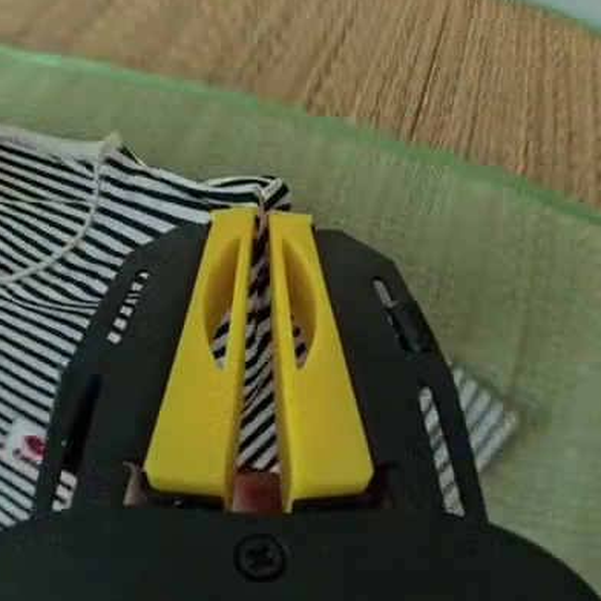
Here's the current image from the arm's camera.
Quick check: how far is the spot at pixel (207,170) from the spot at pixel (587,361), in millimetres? I'd say 368 millimetres.
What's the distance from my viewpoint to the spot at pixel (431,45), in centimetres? Its depth is about 41.0 centimetres.
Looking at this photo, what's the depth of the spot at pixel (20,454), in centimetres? Roughly 29.4 centimetres from the viewpoint.
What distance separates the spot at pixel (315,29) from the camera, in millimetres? Somewhere near 417 millimetres.
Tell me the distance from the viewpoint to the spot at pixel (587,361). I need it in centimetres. 31.5 centimetres, roughly.
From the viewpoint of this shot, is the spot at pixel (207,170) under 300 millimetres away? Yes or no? no
